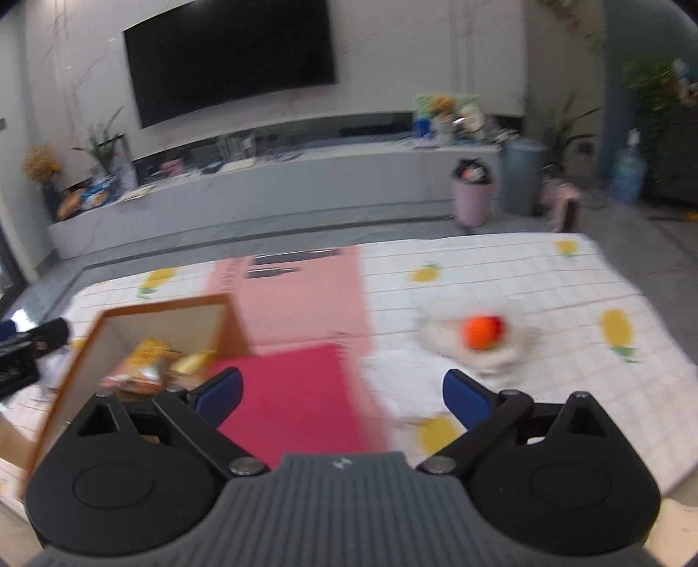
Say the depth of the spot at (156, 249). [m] The depth is 1.66 m.
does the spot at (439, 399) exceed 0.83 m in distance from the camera No.
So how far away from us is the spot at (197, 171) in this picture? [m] 1.72 m from the camera.
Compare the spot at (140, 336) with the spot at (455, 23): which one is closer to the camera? The closer one is the spot at (140, 336).
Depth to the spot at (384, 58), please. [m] Its depth is about 1.46 m.
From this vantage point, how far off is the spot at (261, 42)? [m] The depth is 1.29 m.
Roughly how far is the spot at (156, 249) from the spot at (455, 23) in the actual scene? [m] Roughly 2.17 m.
